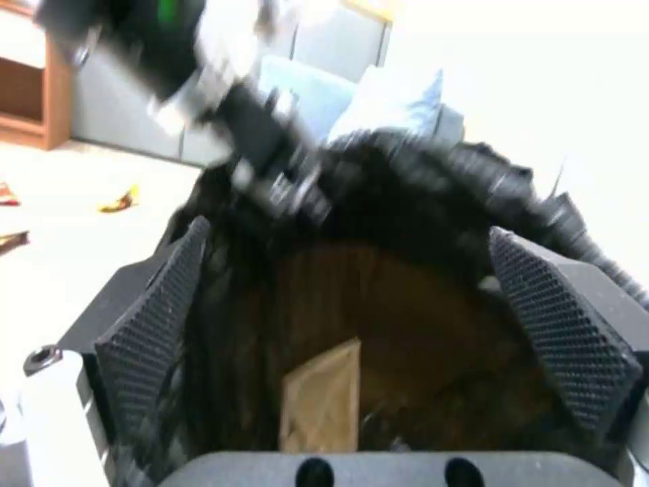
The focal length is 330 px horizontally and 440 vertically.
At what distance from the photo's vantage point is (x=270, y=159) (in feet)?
0.606

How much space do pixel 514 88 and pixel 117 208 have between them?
1418 millimetres

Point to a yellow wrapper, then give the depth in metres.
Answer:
(121, 199), 1.203 metres

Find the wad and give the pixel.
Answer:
[322, 399]

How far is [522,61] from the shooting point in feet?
3.755

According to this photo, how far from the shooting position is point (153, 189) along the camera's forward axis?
1385 mm

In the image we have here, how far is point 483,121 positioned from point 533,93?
0.207m

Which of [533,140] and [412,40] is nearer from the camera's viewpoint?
[533,140]

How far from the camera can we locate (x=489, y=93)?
4.158ft

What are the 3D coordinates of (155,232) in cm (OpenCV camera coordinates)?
(-53.2, -2.9, 103.4)

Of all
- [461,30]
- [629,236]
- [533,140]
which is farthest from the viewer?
[461,30]

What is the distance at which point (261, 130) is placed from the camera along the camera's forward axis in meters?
0.178

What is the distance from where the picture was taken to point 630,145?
843 millimetres

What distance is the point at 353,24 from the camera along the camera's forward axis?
1.782 metres

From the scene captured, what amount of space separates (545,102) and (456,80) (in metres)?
0.451

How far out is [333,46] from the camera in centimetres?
179.7

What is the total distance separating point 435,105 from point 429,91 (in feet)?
0.147

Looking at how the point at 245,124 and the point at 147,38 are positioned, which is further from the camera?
the point at 245,124

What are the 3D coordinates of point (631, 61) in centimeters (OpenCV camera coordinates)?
(79.2, -35.5, 85.3)
